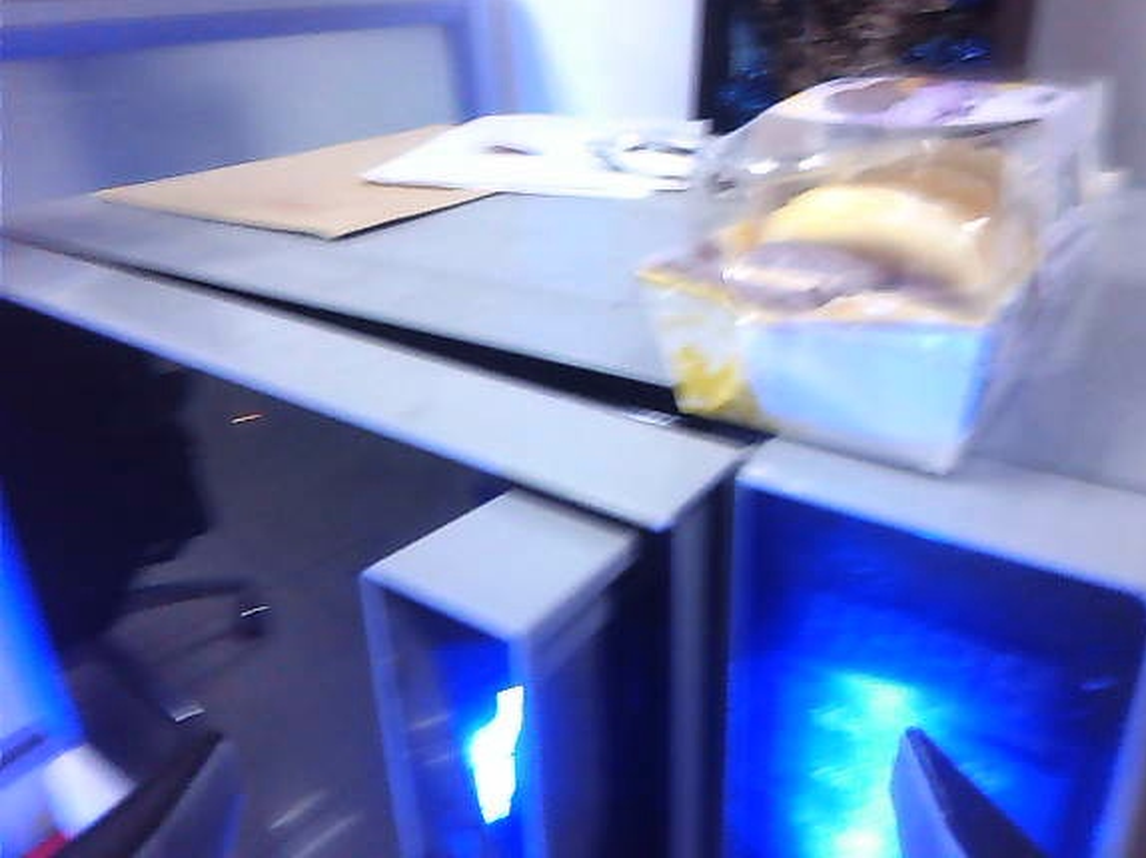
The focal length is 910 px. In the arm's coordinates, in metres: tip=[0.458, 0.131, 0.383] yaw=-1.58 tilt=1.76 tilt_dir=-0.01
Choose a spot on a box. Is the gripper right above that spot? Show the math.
Box: at (879, 270)
Where the gripper would land: below the picture
Gap right in the picture ≈ 0.051 m
Gap up in the picture ≈ 0.091 m
Picture right, in the arm's axes = (cos(yaw), sin(yaw)) = (cos(-1.58), sin(-1.58)) = (-0.009, -1.000)
Picture up, in the arm's axes = (-sin(yaw), cos(yaw)) = (1.000, -0.009)
Move = gap right · picture right + gap up · picture up = 0.051 · (-0.009, -1.000) + 0.091 · (1.000, -0.009) = (0.091, -0.052) m
New position = tip + move = (0.458, 0.131) + (0.091, -0.052) = (0.549, 0.079) m
Length of the move = √(0.091² + (-0.052)²) = 0.105 m
Lined up (within 0.02 m)? 0.105 ≥ 0.02, so no
